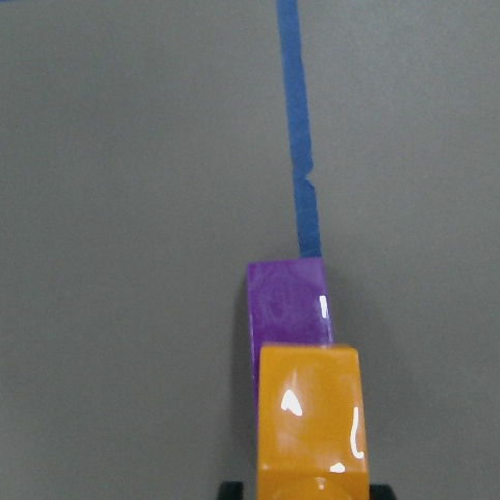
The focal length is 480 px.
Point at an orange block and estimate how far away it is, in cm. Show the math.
Location: (311, 440)
Endpoints: (258, 422), (364, 422)
Span in the image = 364 - 258 = 106 px
True span ≈ 3.2 cm
Depth = focal length * true span / span in the image = 480 * 3.2 / 106 = 14.5 cm
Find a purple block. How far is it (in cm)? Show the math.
Location: (289, 301)
Endpoints: (250, 329), (330, 323)
Span in the image = sqrt((330 - 250)^2 + (329 - 323)^2) = 80 px
True span ≈ 3.0 cm
Depth = focal length * true span / span in the image = 480 * 3.0 / 80 = 18.0 cm
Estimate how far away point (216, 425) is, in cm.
20.6
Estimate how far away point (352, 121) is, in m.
0.220
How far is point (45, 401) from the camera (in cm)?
20.8
